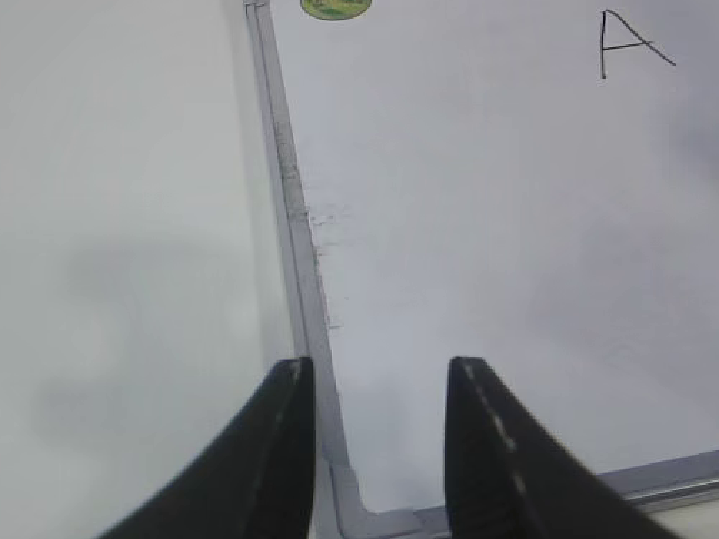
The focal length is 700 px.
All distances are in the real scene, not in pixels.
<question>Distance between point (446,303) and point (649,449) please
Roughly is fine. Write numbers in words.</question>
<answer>twelve centimetres</answer>
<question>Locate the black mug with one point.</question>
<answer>not in frame</answer>
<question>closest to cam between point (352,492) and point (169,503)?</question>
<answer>point (169,503)</answer>
